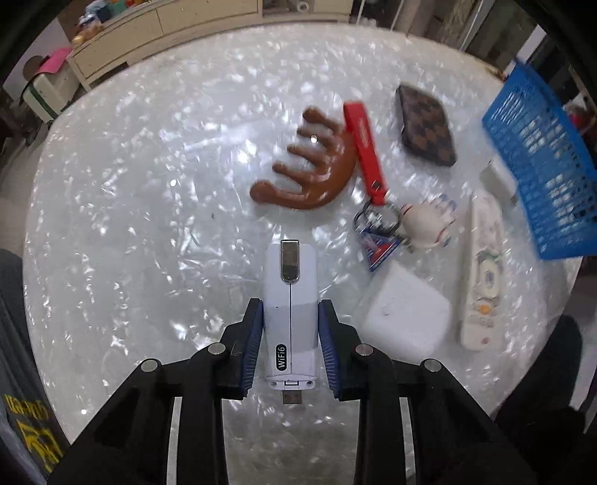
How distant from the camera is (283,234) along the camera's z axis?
0.469 feet

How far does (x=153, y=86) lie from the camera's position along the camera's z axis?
0.17m

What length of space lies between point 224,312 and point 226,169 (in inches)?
3.81

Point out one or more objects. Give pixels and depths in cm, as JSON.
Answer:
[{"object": "checkered brown wallet", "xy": [425, 126], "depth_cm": 15.7}, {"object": "brown antler-shaped comb", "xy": [313, 175], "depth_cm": 14.3}, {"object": "white remote", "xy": [483, 276], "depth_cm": 14.0}, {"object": "pearly desk", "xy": [131, 209], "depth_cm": 13.9}, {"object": "white WiFi dongle", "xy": [291, 309], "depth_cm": 11.3}, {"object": "pale round charm", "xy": [425, 223], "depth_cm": 13.7}]

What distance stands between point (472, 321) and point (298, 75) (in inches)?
10.66

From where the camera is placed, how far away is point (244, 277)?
5.32 inches

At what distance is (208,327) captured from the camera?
0.415 ft

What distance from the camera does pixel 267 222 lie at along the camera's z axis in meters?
0.14

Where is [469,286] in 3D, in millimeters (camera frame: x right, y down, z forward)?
(141, 31, 141)

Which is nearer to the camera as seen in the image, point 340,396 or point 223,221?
point 340,396

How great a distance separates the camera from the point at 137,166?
0.485ft

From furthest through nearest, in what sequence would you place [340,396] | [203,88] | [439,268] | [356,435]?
[203,88] → [439,268] → [356,435] → [340,396]

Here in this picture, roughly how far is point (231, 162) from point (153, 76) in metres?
0.19

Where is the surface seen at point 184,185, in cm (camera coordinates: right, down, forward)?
(-7.7, -4.4, 14.6)

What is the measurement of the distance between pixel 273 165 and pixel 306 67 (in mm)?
143

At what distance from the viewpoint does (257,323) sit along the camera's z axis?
0.10 m

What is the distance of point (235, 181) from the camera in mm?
149

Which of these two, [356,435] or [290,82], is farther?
[290,82]
